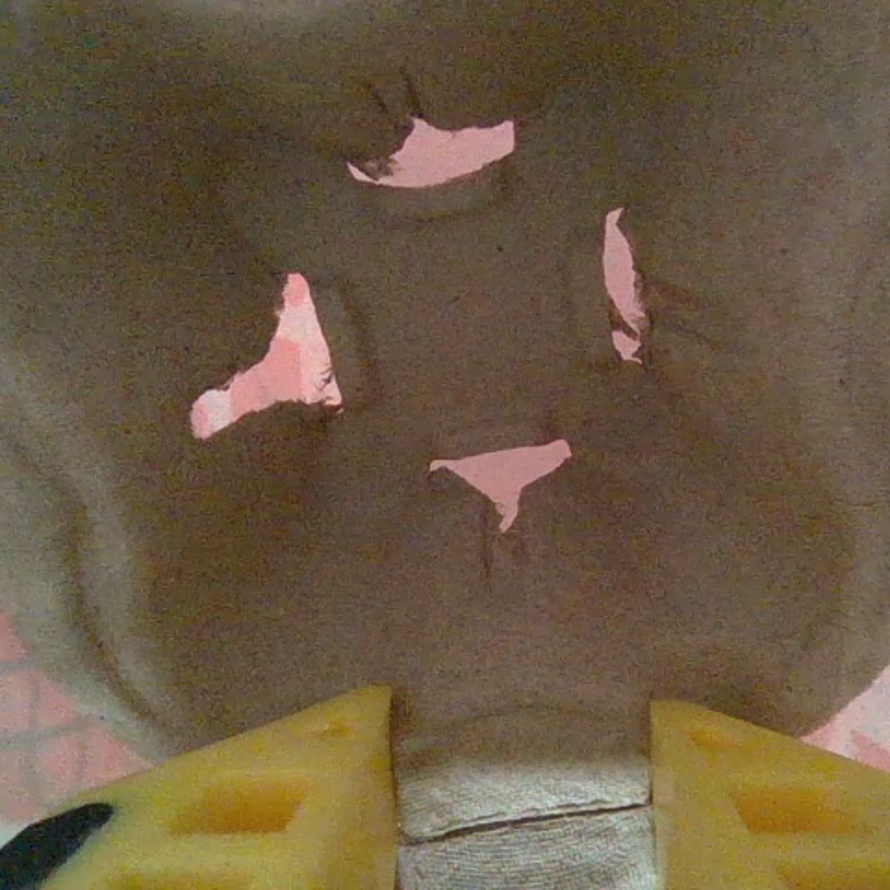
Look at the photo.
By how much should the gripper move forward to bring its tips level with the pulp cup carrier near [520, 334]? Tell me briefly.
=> Approximately 56 mm.
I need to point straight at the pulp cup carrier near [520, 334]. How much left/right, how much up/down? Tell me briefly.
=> 1 mm to the left and 36 mm up.
